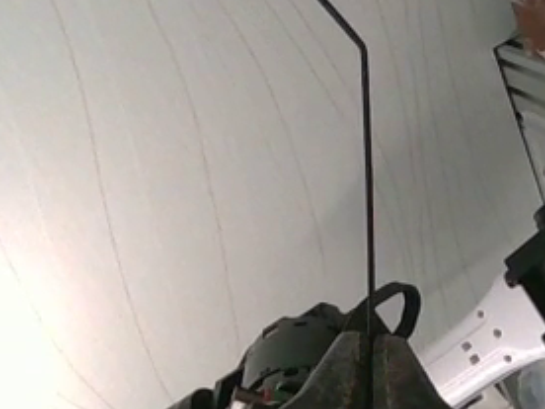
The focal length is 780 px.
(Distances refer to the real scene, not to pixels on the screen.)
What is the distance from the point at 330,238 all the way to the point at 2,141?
1.023 ft

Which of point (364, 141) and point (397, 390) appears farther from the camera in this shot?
point (364, 141)

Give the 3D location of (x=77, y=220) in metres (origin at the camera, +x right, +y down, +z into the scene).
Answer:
(-0.172, 0.015, 0.724)

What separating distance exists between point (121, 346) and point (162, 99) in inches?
9.84

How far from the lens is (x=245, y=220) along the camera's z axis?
75.8cm

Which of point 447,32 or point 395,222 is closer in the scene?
point 447,32

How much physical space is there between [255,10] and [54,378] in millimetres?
401

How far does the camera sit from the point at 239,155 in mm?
732

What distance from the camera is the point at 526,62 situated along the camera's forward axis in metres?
0.68

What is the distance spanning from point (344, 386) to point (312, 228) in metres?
0.66

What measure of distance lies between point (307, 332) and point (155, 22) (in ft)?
1.35

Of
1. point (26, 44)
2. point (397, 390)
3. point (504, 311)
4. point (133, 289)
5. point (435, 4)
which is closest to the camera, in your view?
point (397, 390)

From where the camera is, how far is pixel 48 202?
28.05 inches

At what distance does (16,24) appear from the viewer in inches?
25.83

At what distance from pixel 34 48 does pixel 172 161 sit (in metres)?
0.14

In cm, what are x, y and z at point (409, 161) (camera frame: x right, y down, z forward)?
(13.8, -4.3, 76.8)

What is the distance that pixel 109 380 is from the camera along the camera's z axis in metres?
0.79

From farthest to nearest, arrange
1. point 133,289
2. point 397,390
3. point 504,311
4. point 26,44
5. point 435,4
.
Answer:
point 133,289
point 435,4
point 26,44
point 504,311
point 397,390

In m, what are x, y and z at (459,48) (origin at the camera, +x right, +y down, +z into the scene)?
(0.179, -0.149, 0.733)

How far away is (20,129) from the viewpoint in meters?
0.69

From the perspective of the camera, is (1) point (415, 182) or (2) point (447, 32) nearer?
(2) point (447, 32)

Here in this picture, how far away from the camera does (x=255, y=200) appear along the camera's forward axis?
753 millimetres

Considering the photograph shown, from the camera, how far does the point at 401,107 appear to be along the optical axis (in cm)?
74.5
